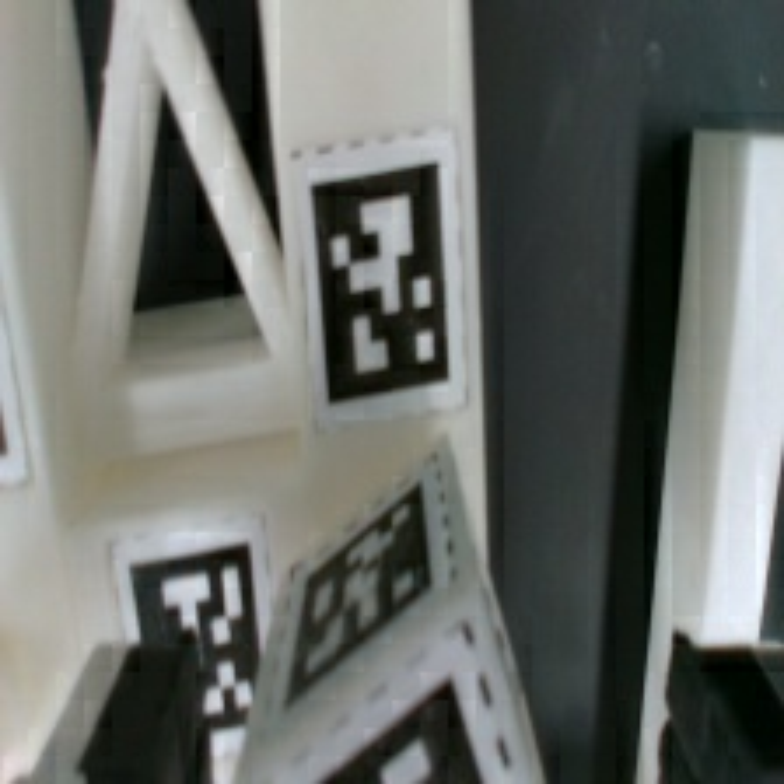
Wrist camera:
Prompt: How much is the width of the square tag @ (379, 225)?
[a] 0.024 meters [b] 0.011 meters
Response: a

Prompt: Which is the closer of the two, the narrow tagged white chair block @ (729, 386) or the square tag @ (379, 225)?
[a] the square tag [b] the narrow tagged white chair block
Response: a

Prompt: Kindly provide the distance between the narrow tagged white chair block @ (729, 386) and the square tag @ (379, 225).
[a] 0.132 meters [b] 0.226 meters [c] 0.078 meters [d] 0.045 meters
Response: a

